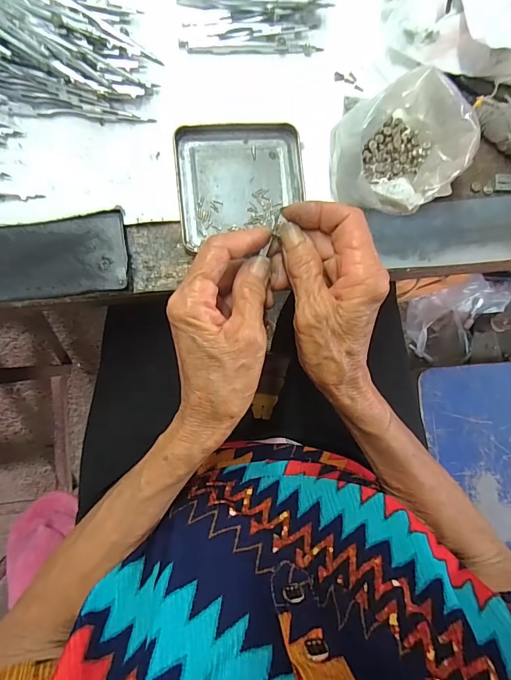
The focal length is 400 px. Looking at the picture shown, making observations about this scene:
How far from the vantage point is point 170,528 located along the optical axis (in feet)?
0.850

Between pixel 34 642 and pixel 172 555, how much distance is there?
0.316ft

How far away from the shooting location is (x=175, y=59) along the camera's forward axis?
31.5 centimetres

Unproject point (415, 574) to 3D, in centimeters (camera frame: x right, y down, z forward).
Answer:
(9.3, 13.6, 23.3)

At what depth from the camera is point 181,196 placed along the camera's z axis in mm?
304

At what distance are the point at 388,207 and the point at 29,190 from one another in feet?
0.892

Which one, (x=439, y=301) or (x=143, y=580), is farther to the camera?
(x=439, y=301)

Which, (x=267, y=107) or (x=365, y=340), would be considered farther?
(x=267, y=107)

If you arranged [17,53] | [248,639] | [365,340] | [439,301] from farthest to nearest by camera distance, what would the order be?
[439,301] > [17,53] > [365,340] > [248,639]

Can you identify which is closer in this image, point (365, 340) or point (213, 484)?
point (365, 340)

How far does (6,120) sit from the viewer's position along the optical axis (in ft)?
0.976

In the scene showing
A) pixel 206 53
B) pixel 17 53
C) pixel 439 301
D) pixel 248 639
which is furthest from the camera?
pixel 439 301

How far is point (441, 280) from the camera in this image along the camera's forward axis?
78.4cm

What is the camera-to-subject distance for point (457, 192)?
33.8 cm

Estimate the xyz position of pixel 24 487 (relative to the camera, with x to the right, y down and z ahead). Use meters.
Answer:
(-0.533, 0.342, 0.927)

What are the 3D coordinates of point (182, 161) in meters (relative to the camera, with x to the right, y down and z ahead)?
(-0.056, -0.137, 0.307)

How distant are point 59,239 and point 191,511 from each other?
21.2 centimetres

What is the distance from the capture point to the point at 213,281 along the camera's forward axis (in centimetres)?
22.0

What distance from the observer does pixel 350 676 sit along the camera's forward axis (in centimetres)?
17.7

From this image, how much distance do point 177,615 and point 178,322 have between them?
15.1 centimetres

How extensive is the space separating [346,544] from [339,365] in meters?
0.116

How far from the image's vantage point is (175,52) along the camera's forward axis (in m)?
0.315

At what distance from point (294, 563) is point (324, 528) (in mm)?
36
